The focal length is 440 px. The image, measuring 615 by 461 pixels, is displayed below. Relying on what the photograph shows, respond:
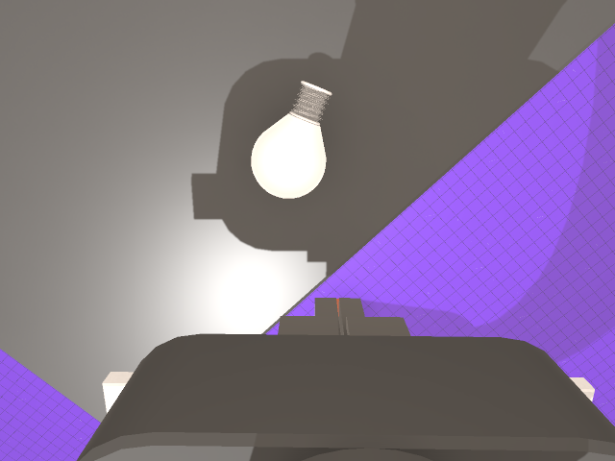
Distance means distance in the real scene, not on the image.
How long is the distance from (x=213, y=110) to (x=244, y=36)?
1.16 inches

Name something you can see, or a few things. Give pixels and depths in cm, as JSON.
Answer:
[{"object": "bulb", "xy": [293, 148], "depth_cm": 14.7}]

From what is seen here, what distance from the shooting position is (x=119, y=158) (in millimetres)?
173

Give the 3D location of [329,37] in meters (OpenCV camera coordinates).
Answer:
(0.008, -0.070, 0.160)

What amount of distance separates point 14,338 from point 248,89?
0.501 ft

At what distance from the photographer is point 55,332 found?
0.196 meters

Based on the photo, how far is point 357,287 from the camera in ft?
3.039

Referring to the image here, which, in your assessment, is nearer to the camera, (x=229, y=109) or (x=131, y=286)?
(x=229, y=109)

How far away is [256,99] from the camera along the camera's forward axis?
0.167 meters

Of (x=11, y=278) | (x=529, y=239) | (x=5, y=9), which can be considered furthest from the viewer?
(x=529, y=239)

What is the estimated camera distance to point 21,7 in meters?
0.157

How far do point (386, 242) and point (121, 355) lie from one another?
0.740 meters

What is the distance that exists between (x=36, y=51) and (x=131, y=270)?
0.090m

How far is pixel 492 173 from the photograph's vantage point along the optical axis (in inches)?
33.65

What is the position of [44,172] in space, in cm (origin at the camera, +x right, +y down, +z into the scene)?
(-10.5, -2.3, 17.5)

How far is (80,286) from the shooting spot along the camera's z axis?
18.9 centimetres

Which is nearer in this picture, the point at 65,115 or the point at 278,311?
the point at 65,115

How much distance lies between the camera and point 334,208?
179mm
